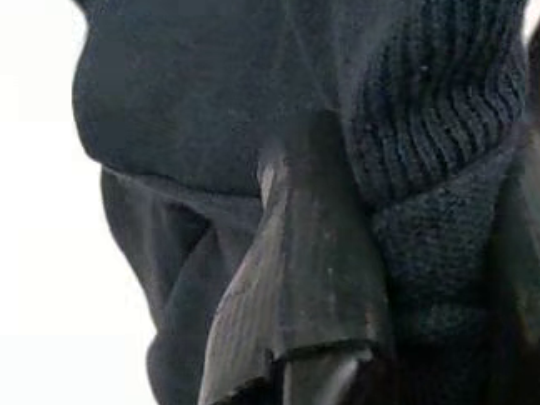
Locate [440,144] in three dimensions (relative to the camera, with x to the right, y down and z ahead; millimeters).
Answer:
(16, -6, 63)

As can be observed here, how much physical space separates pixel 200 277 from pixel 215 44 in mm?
55

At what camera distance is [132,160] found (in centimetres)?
14.0

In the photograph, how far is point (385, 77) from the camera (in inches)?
2.49

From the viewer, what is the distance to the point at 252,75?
0.116 metres

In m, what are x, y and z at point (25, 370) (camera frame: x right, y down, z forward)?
(-0.277, 0.193, 0.807)

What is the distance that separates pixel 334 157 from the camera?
0.070 meters

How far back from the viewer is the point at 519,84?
63 mm

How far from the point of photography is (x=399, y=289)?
6.4 cm

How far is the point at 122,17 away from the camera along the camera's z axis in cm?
13.8

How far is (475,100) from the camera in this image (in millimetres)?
62

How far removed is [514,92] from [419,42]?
11 mm

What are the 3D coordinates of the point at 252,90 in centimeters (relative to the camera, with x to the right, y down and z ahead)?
(-0.3, -1.9, 11.7)

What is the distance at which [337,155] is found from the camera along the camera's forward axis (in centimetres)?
7.0
